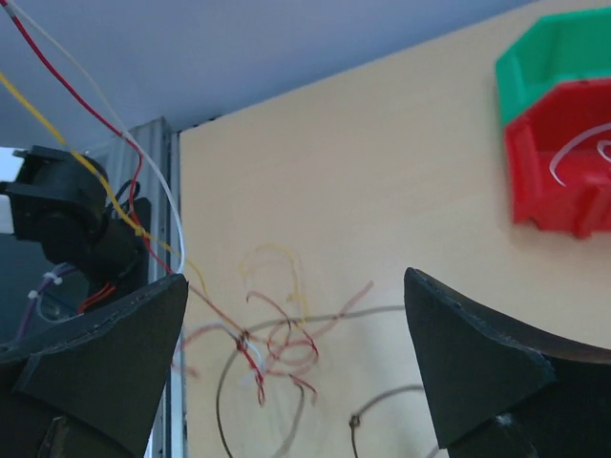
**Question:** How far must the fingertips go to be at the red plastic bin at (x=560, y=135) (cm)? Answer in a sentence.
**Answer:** The red plastic bin at (x=560, y=135) lies roughly 35.0cm from the fingertips.

